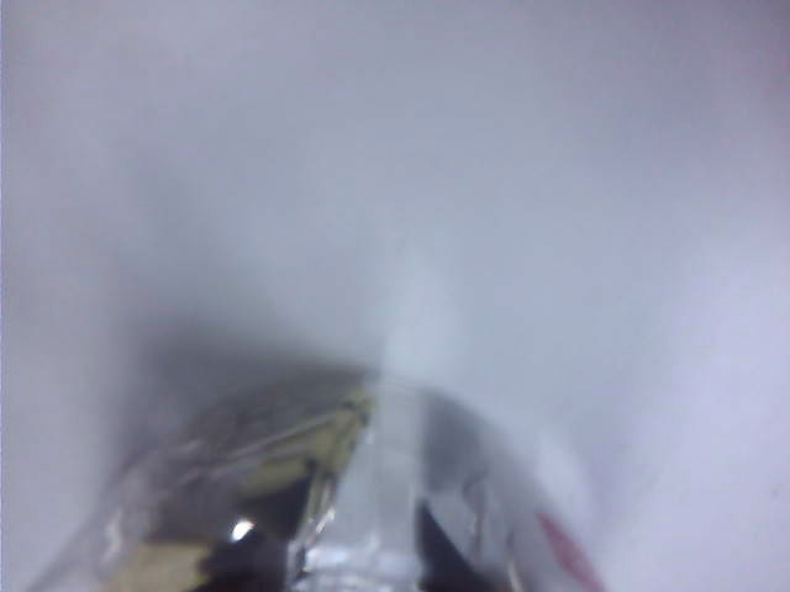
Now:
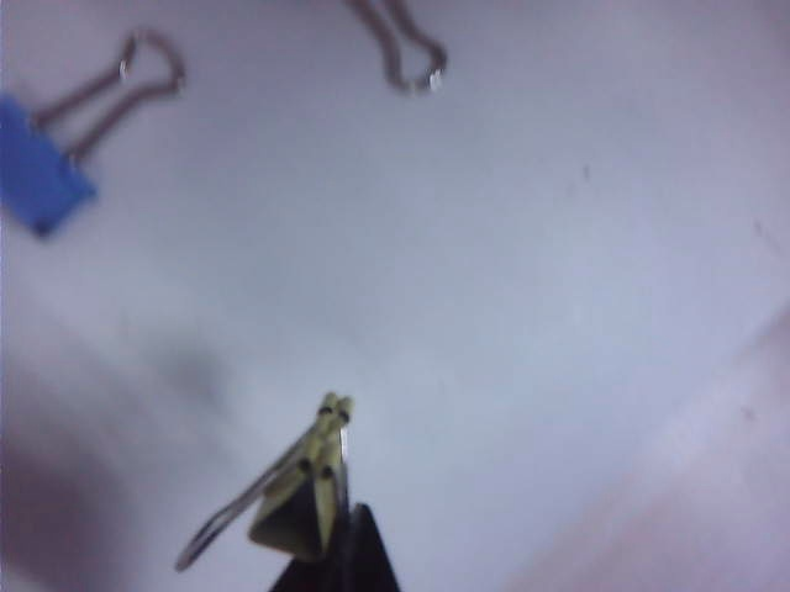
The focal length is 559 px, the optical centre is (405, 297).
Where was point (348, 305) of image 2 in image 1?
out of view
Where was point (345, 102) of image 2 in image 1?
out of view
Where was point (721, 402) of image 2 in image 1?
out of view
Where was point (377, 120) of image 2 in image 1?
out of view
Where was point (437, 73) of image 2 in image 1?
out of view
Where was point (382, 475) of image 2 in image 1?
out of view
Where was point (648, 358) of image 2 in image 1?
out of view
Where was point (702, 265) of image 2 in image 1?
out of view
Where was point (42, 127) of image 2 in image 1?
out of view
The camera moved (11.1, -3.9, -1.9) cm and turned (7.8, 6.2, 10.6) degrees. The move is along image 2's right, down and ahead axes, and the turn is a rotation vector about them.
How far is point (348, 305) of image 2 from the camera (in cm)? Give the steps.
In image 1: out of view, so can't triangulate
Estimated depth ≈ 13.5 cm
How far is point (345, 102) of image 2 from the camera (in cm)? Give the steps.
In image 1: out of view, so can't triangulate
Estimated depth ≈ 13.3 cm
